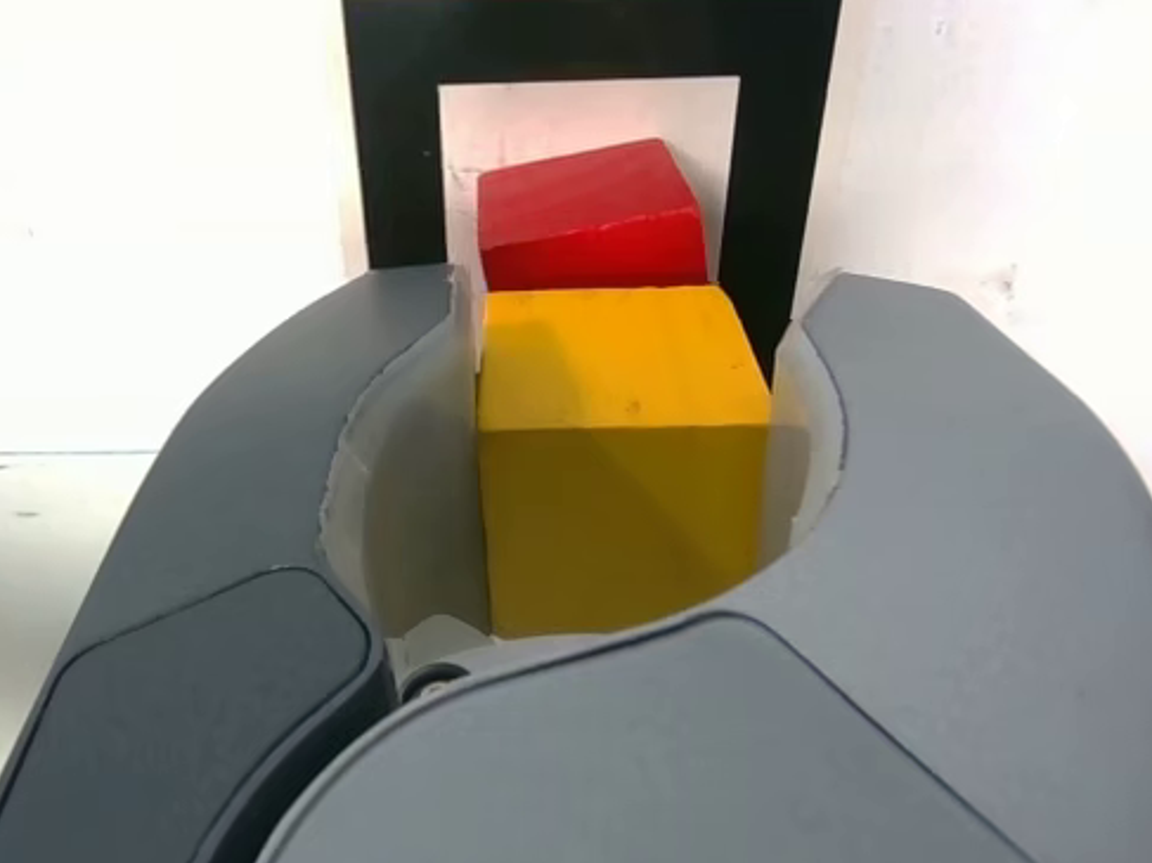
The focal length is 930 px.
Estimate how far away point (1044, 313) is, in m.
0.213
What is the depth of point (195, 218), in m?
0.205
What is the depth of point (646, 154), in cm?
18.5
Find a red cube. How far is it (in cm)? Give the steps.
Pixel: (606, 216)
Endpoints: (477, 220), (700, 211)
Span in the image = √((700 - 477)² + (220 - 211)²) = 223 px
Real span ≈ 4.2 cm
Distance from the camera = focal length · real span / span in the image = 930 · 4.2 / 223 = 17.5 cm
